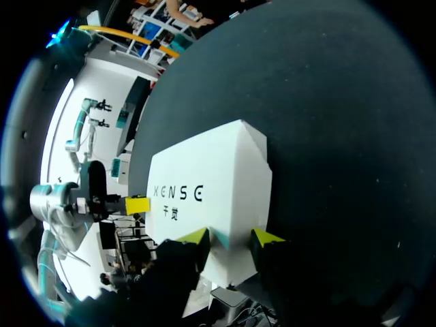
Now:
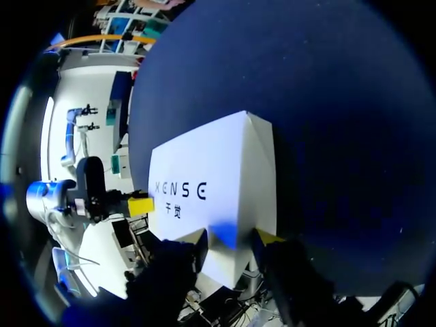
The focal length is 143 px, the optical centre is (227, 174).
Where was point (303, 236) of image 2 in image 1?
hidden
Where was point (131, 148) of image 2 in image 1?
[134, 153]
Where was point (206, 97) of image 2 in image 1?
[212, 109]
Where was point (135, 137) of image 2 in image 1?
[140, 143]
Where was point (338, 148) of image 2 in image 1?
[328, 157]
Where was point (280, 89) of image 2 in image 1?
[278, 105]
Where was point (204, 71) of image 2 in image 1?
[215, 87]
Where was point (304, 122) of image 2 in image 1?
[297, 133]
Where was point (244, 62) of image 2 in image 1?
[250, 81]
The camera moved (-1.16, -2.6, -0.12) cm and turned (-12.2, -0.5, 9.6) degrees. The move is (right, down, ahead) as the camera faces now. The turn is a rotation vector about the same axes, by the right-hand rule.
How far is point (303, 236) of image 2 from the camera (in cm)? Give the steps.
Match in image 1: hidden, so can't triangulate
Estimated depth ~ 11.9 cm
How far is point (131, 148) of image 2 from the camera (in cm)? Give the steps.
Match in image 1: (134, 153)
Lens distortion: too large to triangulate
Estimated depth ~ 54.9 cm
